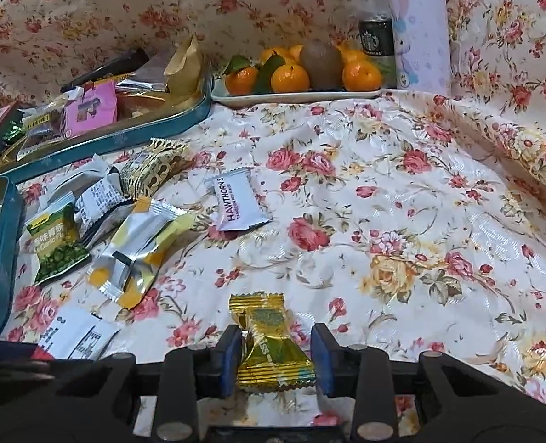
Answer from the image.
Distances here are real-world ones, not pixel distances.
Judging from the image, how far is point (53, 312) from point (233, 103)? Answer: 268 millimetres.
What's the range from the camera to point (491, 343)? Answer: 146 millimetres.
Can you tell if point (53, 312) is more than 100 millimetres away from the camera? Write 1 for yes and 0 for no. Answer: 1
Let me know whether point (233, 103) is farther from the camera than 180 millimetres. Write 1 for yes and 0 for no. Answer: 1
Say which is more distant from the camera: point (219, 11) or point (357, 159). Answer: Point (219, 11).
